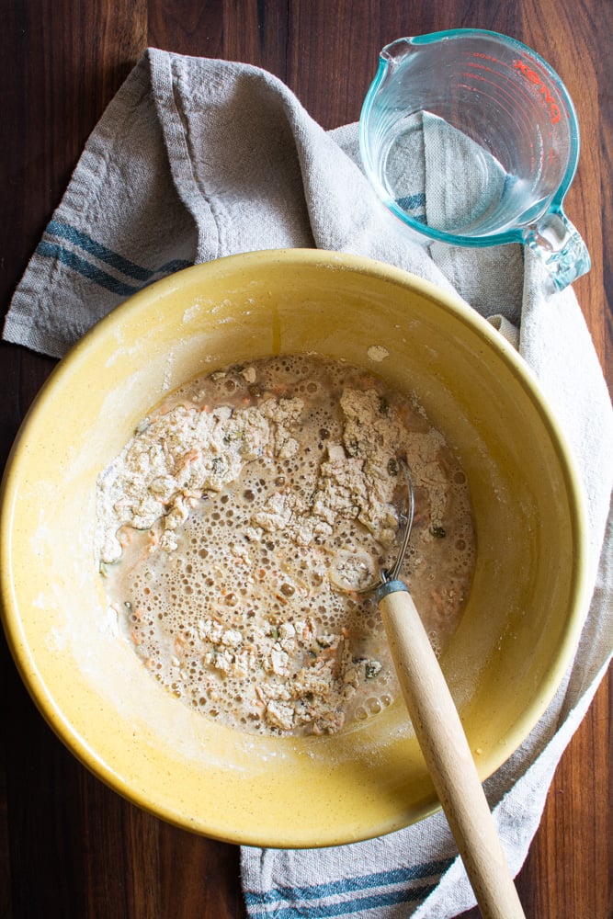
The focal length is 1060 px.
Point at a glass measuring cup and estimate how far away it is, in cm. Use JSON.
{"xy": [475, 144], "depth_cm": 60.7}
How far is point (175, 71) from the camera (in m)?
0.576
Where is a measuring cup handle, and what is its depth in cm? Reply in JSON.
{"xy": [559, 248], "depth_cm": 55.9}
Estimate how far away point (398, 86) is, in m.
0.586
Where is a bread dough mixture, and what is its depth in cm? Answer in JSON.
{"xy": [281, 539], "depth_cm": 58.0}
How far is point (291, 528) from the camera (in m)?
0.579
